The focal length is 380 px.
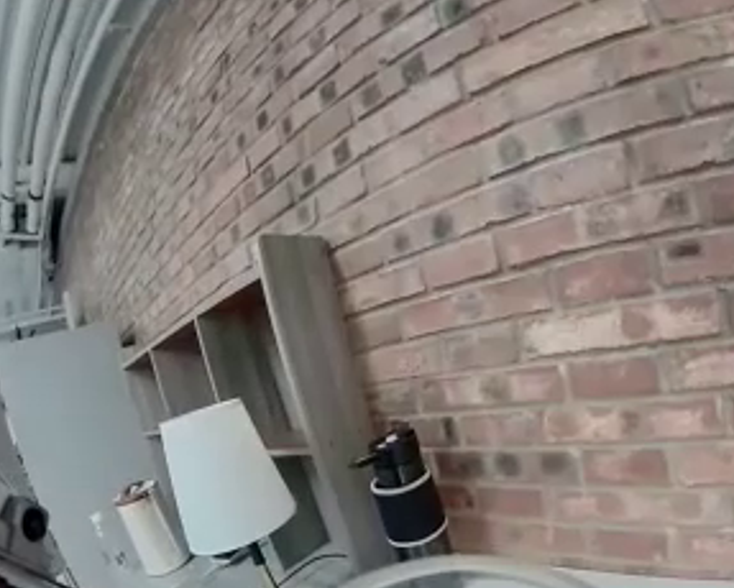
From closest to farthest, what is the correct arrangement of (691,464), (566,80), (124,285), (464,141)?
(691,464) < (566,80) < (464,141) < (124,285)

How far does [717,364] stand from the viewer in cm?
29.7

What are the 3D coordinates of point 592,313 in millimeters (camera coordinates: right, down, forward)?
(253, 11, 398)

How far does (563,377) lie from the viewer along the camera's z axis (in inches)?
16.60

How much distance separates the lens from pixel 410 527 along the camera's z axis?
18.01 inches

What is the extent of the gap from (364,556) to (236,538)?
24.1 cm

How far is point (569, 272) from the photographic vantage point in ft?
1.37

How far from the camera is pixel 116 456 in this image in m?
1.36

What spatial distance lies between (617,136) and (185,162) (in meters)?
1.06

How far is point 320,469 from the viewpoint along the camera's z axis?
0.56 m

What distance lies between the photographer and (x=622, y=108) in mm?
370

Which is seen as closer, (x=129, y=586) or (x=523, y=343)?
(x=523, y=343)

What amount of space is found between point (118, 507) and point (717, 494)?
121.1cm

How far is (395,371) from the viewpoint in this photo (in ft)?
2.02

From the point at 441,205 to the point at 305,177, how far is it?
298 millimetres

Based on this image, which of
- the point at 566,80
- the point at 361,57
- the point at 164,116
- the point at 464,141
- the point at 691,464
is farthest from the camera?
the point at 164,116

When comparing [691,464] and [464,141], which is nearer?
[691,464]

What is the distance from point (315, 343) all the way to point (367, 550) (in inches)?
13.93

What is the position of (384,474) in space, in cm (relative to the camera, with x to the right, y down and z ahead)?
(1.7, 24.0, 48.5)

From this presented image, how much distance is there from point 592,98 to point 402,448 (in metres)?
0.49

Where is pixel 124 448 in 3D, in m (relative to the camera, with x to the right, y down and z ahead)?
(-0.985, 0.537, 1.392)

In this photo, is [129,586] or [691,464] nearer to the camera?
[691,464]

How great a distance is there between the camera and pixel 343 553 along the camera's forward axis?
689 millimetres
